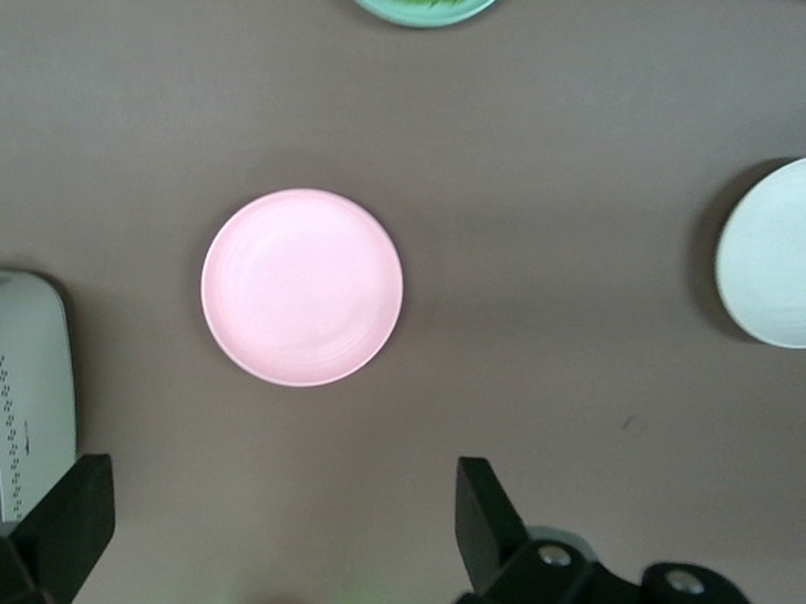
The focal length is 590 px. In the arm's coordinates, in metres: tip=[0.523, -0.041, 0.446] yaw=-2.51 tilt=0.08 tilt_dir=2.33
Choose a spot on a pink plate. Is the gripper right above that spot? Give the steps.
Pink plate: pixel (302, 277)
Where the gripper would land: (306, 258)
Offset right in the picture ≈ -0.006 m
Offset up in the picture ≈ -0.019 m
Picture right, in the arm's axes = (cos(yaw), sin(yaw)) = (cos(-2.51), sin(-2.51)) = (-0.807, -0.590)
Picture up, in the arm's axes = (-sin(yaw), cos(yaw)) = (0.590, -0.807)
Move = offset right × picture right + offset up × picture up = -0.006 × (-0.807, -0.590) + (-0.019) × (0.590, -0.807) = (-0.006, 0.019) m
Target = tip + move = (0.523, -0.041) + (-0.006, 0.019) = (0.517, -0.022) m
Length of the move = √((-0.006)² + 0.019²) = 0.01992 m
Lined up (within 0.02 m)? 0.01992 < 0.02, so yes
